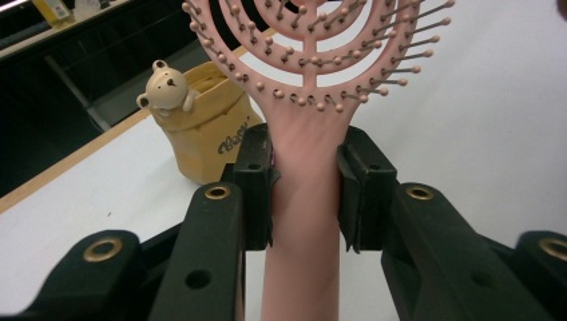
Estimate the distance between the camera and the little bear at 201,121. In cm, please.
21.0 centimeters
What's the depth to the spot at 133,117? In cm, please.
47.3 centimeters
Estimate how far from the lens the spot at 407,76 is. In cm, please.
29.3 centimeters
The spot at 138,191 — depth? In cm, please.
28.1 centimeters
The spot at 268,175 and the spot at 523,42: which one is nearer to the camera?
the spot at 268,175
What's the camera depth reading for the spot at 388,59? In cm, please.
9.2 centimeters
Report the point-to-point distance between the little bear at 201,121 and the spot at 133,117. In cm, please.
32.5 centimeters
